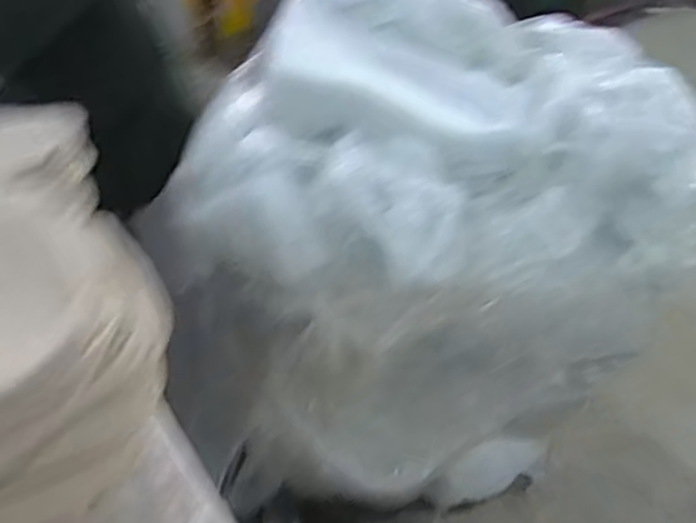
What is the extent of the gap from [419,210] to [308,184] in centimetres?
20.4

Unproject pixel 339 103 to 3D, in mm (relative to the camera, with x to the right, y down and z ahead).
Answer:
(-12, -318, 1404)

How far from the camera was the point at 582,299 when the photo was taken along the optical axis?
133.2 centimetres

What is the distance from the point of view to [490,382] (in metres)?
1.293

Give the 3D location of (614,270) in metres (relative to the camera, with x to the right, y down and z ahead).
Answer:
(0.525, 0.019, 1.329)

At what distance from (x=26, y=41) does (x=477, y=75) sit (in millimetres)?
939

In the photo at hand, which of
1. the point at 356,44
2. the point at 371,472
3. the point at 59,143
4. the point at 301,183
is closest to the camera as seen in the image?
the point at 59,143

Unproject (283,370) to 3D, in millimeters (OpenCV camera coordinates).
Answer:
(-114, 202, 1322)

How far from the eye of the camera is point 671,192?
1301mm

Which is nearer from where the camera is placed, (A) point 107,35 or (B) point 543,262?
(B) point 543,262

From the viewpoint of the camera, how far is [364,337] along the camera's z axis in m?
1.266

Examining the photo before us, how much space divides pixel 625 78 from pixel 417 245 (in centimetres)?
58.3

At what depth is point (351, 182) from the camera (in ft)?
3.986

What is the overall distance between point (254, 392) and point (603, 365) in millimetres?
698

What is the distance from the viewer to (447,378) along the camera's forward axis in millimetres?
1281

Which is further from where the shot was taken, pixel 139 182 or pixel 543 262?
pixel 139 182

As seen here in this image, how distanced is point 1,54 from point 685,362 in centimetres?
157.1

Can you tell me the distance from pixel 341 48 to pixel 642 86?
2.106 feet

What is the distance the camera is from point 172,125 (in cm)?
164.9

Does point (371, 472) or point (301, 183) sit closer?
point (301, 183)

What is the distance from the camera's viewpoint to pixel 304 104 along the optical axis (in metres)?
1.379

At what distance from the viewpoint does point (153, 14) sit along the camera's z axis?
2.743 meters

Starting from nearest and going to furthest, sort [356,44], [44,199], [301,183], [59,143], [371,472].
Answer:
[44,199], [59,143], [301,183], [371,472], [356,44]
